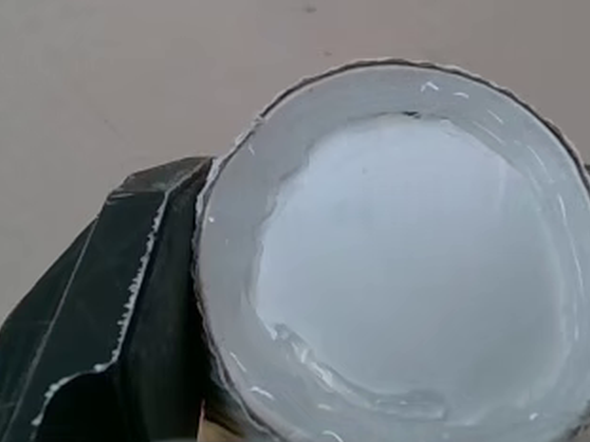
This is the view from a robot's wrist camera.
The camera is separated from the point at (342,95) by 8.8 cm.
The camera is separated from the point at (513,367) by 7.4 cm.
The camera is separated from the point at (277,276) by 7.9 cm.
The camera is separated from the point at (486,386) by 7.4 cm.
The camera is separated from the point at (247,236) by 8.1 cm.
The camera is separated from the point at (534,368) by 7.4 cm.
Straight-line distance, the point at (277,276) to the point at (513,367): 2.5 cm.
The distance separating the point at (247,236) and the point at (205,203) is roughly 0.6 cm.
